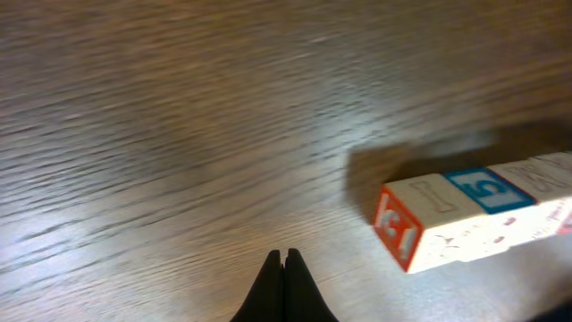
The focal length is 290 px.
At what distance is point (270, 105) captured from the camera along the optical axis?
3.76 inches

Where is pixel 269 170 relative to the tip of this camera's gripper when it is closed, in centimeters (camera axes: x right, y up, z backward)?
(-0.6, 3.0, -1.5)

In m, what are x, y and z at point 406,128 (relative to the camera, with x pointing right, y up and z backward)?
(0.049, 0.014, -0.119)

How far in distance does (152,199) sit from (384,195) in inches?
3.84

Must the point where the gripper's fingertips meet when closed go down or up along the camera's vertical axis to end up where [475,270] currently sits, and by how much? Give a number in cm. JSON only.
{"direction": "down", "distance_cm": 5.0}

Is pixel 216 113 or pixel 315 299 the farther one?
pixel 216 113

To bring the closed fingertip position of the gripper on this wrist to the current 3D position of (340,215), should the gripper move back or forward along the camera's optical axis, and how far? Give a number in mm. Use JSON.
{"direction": "forward", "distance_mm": 41}

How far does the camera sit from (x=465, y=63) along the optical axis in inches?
4.34

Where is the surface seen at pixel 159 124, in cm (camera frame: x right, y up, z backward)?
(-3.9, 1.1, -8.8)

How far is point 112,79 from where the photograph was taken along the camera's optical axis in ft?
0.255

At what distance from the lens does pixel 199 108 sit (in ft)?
0.292

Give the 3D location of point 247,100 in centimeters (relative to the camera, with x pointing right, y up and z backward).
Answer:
(-1.3, 1.9, -9.2)

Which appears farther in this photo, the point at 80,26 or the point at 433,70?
the point at 433,70

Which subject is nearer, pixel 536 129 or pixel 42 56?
pixel 42 56

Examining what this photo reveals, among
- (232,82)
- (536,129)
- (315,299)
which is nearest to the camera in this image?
(315,299)

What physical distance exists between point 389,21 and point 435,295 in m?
0.215

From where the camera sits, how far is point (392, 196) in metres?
0.128

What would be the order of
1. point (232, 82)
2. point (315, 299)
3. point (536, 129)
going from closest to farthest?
point (315, 299) < point (232, 82) < point (536, 129)

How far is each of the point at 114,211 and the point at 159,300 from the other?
0.183 feet

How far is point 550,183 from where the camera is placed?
0.456ft

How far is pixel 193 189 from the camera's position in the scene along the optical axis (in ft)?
0.342

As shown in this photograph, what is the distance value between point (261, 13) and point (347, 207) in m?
0.090

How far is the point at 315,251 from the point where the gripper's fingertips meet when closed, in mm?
54

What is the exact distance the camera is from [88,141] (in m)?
0.085

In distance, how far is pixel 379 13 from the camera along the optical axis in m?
0.090

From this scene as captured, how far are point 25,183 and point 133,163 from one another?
30 millimetres

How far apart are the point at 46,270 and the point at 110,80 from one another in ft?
0.256
